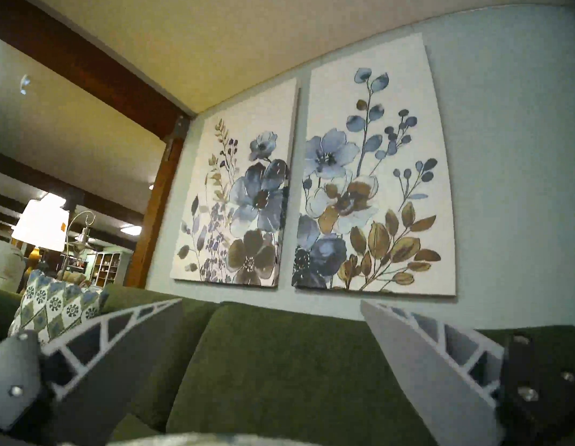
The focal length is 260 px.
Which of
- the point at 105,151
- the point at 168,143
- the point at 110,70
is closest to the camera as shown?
the point at 110,70

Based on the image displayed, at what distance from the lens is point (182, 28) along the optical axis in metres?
1.429

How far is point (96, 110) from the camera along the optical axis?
2.138m

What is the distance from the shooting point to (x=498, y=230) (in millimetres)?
796

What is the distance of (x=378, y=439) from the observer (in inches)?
16.37

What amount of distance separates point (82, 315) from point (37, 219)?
3.095 feet

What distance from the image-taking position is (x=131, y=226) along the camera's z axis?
5.385 meters

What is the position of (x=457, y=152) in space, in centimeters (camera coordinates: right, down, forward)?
(64.4, -26.7, 94.5)

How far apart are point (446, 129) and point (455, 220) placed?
0.382 meters

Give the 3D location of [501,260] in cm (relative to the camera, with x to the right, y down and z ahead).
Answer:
(68.7, 11.5, 76.4)

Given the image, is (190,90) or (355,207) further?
(190,90)

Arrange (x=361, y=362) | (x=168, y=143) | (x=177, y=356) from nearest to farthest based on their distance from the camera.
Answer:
(x=361, y=362), (x=177, y=356), (x=168, y=143)

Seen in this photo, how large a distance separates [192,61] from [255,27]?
524 millimetres

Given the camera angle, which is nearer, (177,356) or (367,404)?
(367,404)

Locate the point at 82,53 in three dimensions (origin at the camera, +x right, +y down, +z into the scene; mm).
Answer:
(-1380, -1167, 1440)

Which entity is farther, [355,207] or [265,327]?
[355,207]

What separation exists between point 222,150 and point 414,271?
1.344 meters

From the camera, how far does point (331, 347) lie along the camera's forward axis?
0.589 metres

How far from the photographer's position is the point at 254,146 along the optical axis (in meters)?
1.528

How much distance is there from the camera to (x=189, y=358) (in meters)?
0.779

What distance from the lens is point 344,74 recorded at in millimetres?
1324

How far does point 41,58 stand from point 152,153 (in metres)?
1.525

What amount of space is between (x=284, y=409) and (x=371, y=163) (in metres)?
0.934
